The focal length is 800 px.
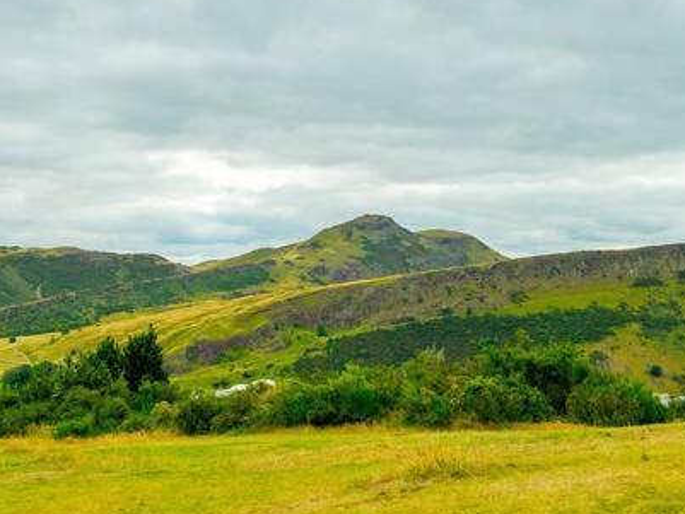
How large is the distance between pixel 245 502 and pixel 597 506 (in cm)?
824

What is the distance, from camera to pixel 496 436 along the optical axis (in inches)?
1101

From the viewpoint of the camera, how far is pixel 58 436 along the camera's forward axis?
41.3m

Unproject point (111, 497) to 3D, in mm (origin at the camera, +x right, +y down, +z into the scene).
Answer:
(-5629, 5886, 20804)

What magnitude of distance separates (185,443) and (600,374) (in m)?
25.1

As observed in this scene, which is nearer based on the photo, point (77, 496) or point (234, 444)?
point (77, 496)

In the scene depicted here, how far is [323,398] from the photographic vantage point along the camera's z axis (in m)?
38.2

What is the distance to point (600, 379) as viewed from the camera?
44.9m

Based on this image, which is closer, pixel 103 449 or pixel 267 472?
pixel 267 472

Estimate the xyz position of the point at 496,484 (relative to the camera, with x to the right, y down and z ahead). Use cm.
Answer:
(336, 485, 1765)

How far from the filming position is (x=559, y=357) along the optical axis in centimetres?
4492

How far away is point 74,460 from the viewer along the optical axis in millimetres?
27949

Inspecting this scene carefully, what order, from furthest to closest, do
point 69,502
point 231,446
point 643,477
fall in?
point 231,446 → point 69,502 → point 643,477

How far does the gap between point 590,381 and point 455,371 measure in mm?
7669

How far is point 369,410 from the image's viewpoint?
3740 cm

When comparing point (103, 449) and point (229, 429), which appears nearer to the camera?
point (103, 449)

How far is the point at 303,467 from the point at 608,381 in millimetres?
25694

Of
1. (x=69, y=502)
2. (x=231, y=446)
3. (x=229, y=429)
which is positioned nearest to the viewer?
(x=69, y=502)

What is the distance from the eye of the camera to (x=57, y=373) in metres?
65.2

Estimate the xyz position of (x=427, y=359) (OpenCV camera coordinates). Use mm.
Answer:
(5334, 6174, 49481)

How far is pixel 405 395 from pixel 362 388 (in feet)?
6.64

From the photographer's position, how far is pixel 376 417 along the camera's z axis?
36.8 metres

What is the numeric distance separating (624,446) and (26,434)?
31388 mm
